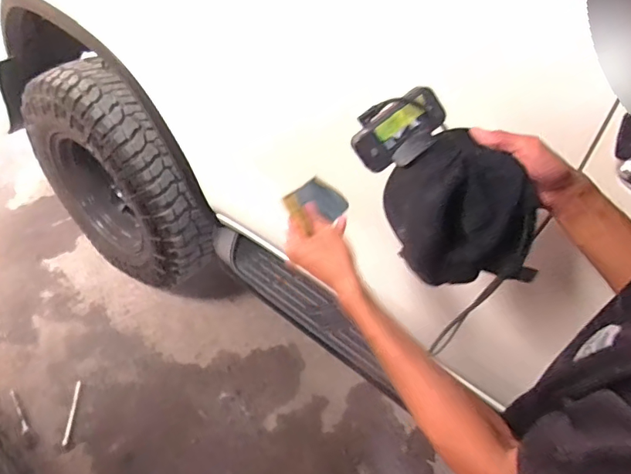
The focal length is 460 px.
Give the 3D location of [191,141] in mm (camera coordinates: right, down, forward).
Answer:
(-300, -232, 1095)

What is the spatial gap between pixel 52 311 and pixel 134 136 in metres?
0.76

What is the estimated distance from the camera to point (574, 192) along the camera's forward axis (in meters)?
0.52

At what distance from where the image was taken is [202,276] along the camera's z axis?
1415 mm

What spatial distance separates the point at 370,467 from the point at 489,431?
1.03m

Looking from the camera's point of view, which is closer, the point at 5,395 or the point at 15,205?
the point at 5,395

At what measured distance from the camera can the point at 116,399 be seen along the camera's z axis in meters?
1.43

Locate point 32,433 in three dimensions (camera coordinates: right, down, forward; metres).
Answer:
(-0.816, 0.565, 1.291)

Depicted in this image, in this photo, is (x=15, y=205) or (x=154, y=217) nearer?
(x=154, y=217)

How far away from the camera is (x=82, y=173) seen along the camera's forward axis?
1.54 meters

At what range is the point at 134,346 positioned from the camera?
59.55 inches

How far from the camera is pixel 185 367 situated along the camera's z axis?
1.48m

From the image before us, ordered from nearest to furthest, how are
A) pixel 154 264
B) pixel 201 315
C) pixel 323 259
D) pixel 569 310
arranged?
pixel 323 259, pixel 569 310, pixel 154 264, pixel 201 315

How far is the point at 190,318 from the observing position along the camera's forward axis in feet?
5.24

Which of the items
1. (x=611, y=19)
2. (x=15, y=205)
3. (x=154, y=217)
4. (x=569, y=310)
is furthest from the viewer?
(x=15, y=205)

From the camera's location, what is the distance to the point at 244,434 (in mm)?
1419

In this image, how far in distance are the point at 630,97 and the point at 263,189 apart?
0.77m

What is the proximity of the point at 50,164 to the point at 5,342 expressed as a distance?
0.62 metres

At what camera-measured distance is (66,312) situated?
1547 mm

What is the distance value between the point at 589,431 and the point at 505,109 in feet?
1.77

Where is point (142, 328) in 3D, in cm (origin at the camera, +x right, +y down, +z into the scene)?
(-60.8, 31.9, 158.8)

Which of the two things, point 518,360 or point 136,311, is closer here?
point 518,360

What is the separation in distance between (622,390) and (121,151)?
3.976ft
